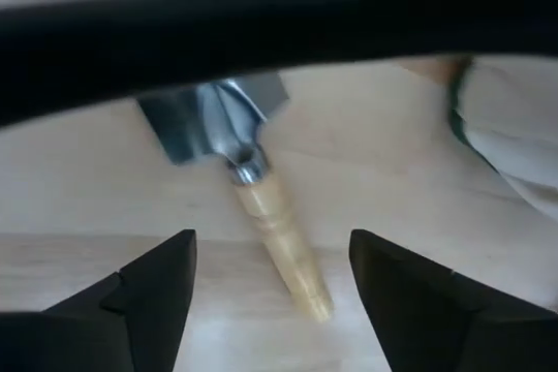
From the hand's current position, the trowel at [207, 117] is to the left.
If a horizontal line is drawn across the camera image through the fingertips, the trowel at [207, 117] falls above it.
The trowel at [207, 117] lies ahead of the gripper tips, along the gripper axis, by 0.031m.
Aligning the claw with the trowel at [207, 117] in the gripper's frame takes 0.025m left and 0.038m up.
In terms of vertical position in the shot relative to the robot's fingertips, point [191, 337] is further down.
